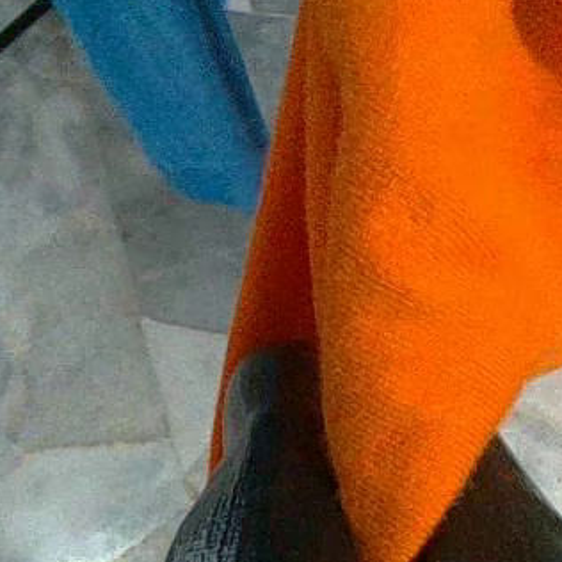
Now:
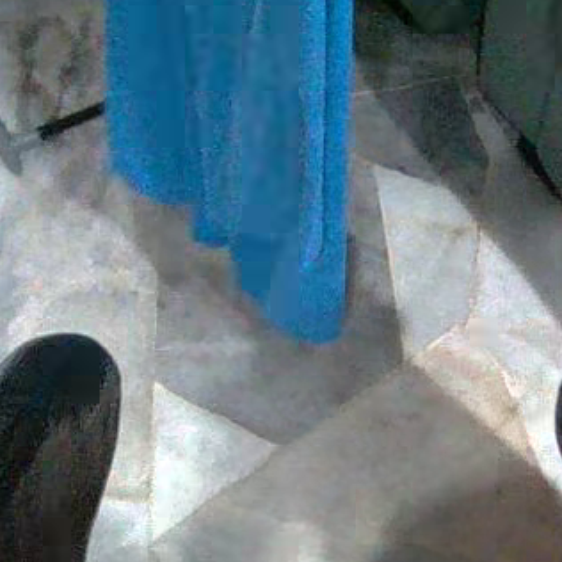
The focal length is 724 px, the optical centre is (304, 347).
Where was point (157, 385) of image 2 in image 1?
[145, 319]
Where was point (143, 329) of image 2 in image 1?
[114, 267]
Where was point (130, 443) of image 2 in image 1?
[137, 386]
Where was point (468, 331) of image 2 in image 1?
hidden
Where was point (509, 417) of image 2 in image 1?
hidden
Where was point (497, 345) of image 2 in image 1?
hidden
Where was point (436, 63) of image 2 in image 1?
out of view
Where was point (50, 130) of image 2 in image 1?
out of view
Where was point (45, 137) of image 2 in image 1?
out of view
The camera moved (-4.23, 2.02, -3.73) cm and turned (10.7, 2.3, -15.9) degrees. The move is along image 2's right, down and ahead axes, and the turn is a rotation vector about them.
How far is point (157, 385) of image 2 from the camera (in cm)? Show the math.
Match in image 1: (145, 319)
Lens distortion: small
Corrected for the turn = (145, 319) rotated by (-10.7, -2.3, 15.9) degrees = (109, 406)
Disparity in x = 109 - 157 = -48 px
Pixels from centre = 109 - 304 = -195 px
Depth = (focal length * move right - pixels from centre * move ahead) / disparity = (724 * (-4.23) - (-195) * (-3.73)) / (-48) = (-3062.52 - 727.35) / (-48) = -3789.87 / (-48) = 79.0 cm
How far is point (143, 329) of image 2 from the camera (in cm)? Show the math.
Match in image 1: (114, 267)
Lens distortion: small
Corrected for the turn = (114, 267) rotated by (-10.7, -2.3, 15.9) degrees = (96, 348)
Disparity in x = 96 - 143 = -47 px
Pixels from centre = 96 - 304 = -208 px
Depth = (focal length * move right - pixels from centre * move ahead) / disparity = (724 * (-4.23) - (-208) * (-3.73)) / (-47) = (-3062.52 - 775.84) / (-47) = -3838.36 / (-47) = 81.7 cm
